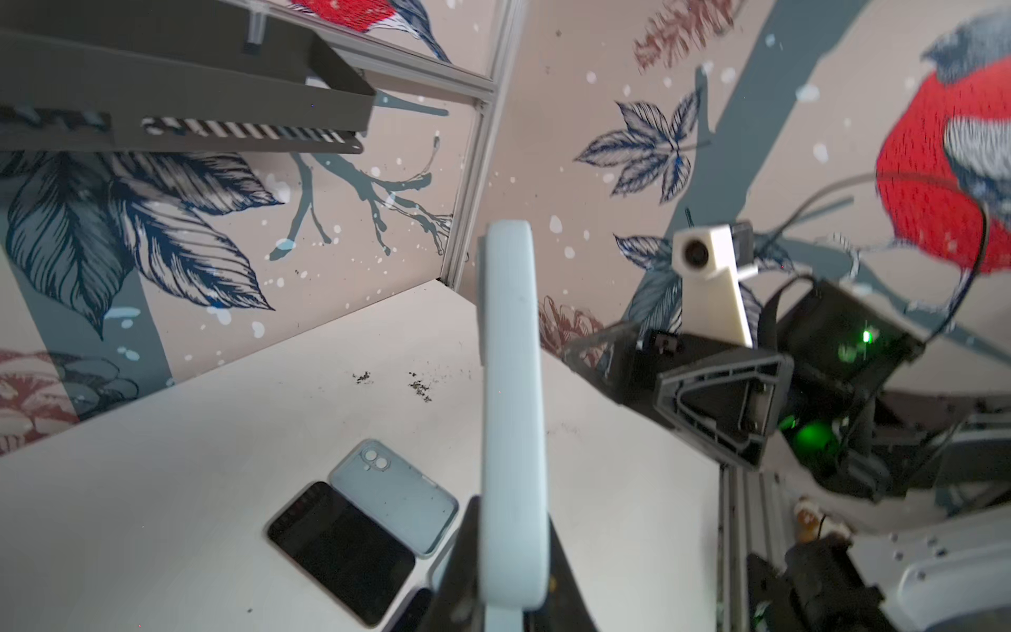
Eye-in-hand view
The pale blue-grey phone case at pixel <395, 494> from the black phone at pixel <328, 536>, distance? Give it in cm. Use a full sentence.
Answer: A string stretched from the pale blue-grey phone case at pixel <395, 494> to the black phone at pixel <328, 536> would measure 8.1 cm.
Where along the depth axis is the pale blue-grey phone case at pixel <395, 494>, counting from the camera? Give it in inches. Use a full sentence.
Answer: Measured from the camera, the pale blue-grey phone case at pixel <395, 494> is 17.2 in away.
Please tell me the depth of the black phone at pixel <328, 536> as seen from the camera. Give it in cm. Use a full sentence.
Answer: The camera is separated from the black phone at pixel <328, 536> by 37.5 cm.
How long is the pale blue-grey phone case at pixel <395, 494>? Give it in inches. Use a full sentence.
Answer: Tip to tip, the pale blue-grey phone case at pixel <395, 494> measures about 6.0 in.
